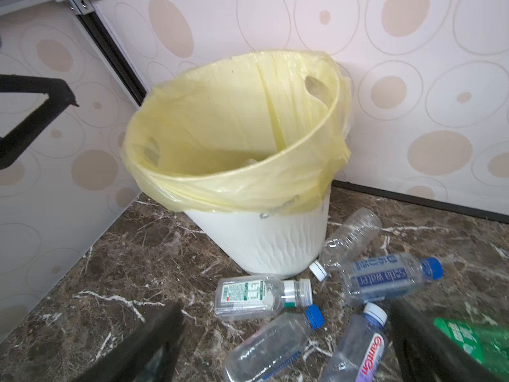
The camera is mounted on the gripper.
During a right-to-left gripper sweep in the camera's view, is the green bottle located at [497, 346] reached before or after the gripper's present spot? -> before
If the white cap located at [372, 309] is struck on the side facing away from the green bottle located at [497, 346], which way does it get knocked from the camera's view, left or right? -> right
